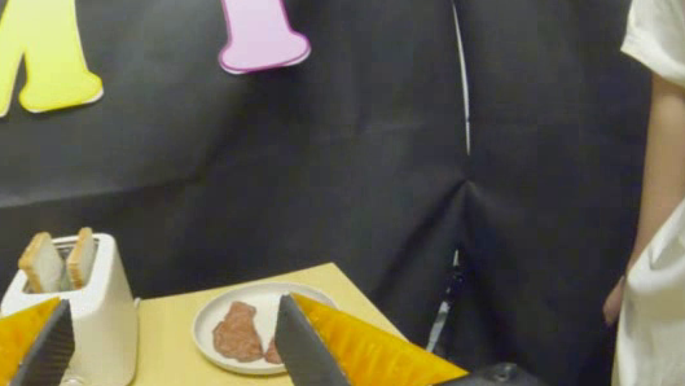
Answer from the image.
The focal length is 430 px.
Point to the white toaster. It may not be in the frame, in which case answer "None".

<100, 308>

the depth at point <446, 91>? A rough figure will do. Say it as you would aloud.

Thirty-six inches.

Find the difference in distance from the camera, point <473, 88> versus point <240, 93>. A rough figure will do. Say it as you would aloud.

Eight inches.

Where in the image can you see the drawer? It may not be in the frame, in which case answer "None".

None

